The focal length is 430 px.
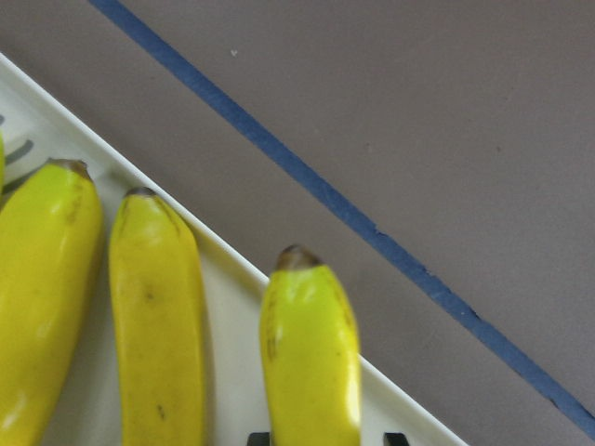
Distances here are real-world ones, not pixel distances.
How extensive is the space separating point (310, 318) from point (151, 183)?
96 mm

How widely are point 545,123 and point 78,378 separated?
0.847ft

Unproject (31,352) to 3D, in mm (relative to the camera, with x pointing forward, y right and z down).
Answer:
(141, -88, 42)

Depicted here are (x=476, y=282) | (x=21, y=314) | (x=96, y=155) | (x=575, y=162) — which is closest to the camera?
(x=21, y=314)

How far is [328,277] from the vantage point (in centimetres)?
15.3

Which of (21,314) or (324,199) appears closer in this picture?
(21,314)

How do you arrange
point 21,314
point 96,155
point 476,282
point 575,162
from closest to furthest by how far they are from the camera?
point 21,314
point 96,155
point 476,282
point 575,162

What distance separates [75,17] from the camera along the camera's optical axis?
201 millimetres

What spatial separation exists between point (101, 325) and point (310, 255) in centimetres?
9.5

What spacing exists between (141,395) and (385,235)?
125mm

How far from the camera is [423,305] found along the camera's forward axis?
8.10 inches

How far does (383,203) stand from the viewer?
21.0 cm

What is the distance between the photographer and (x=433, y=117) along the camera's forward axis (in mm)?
222

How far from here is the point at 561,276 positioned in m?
0.22

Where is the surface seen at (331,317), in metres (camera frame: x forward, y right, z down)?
(0.144, 0.011, 0.031)

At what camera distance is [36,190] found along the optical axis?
157mm

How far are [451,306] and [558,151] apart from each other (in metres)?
0.10

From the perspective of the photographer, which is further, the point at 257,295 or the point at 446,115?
the point at 446,115

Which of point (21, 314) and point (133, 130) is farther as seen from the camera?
point (133, 130)

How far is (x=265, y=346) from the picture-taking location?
145mm

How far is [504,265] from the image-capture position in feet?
0.71

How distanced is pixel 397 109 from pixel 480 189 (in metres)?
0.06

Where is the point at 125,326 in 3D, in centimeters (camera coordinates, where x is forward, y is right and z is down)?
(15.1, -6.0, 3.5)
